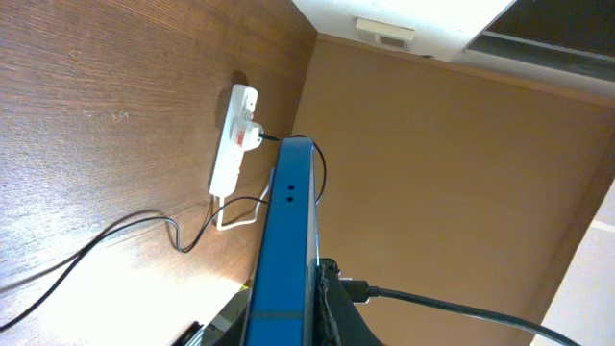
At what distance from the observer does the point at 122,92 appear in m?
0.327

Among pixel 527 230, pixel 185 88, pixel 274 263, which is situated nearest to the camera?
pixel 274 263

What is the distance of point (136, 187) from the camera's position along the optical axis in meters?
0.392

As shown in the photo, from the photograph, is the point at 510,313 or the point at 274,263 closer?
the point at 274,263

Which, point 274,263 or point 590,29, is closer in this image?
point 274,263

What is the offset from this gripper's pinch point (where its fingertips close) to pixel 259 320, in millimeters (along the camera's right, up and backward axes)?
(-9, 4, 32)

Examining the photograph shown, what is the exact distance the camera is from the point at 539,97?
0.752 m

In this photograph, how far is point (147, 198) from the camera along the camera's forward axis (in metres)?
0.418

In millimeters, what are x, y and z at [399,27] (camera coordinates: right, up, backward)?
(184, 296, -626)

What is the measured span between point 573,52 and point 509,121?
21.7cm

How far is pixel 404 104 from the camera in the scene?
83.1 centimetres

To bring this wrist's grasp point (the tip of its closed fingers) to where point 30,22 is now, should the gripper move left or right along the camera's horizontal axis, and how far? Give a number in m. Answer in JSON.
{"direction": "left", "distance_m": 0.206}

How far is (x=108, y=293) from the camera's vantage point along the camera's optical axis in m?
0.402

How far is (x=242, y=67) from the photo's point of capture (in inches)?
21.51

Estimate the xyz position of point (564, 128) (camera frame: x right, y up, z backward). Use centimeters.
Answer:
(62.0, 11.0, -74.6)

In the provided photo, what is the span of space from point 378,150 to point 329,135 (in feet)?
0.472

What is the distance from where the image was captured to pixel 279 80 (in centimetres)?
72.1

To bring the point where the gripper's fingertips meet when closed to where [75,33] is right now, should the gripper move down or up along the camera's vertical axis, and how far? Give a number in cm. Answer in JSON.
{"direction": "up", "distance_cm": 15.3}

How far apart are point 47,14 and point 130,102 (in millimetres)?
111

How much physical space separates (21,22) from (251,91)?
0.345 m

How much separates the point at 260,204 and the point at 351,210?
0.848ft

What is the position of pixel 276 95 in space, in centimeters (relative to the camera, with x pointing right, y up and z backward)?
(-7.4, 18.3, -73.1)

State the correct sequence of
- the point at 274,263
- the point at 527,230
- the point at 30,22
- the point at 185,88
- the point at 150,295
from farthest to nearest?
the point at 527,230
the point at 150,295
the point at 185,88
the point at 30,22
the point at 274,263

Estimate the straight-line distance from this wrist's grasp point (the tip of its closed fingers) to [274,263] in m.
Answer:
0.021

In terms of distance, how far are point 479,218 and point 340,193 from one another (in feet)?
1.225

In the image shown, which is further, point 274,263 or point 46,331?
point 46,331

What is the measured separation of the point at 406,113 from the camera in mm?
832
